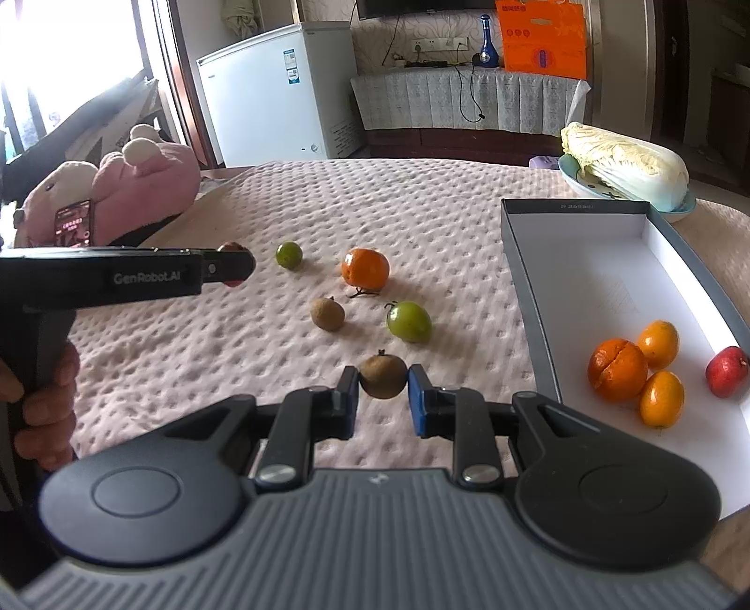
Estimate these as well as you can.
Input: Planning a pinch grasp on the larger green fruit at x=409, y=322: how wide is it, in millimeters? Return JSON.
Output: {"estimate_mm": 32}
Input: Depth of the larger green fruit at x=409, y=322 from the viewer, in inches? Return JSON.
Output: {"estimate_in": 9.4}
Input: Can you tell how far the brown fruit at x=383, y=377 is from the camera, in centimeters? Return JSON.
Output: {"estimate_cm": 13.9}
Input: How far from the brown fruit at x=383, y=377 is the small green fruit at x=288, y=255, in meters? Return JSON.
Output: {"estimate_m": 0.227}
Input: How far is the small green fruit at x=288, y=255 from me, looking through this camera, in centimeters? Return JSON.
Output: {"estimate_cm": 33.5}
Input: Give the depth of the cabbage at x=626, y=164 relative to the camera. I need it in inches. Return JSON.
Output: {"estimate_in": 12.9}
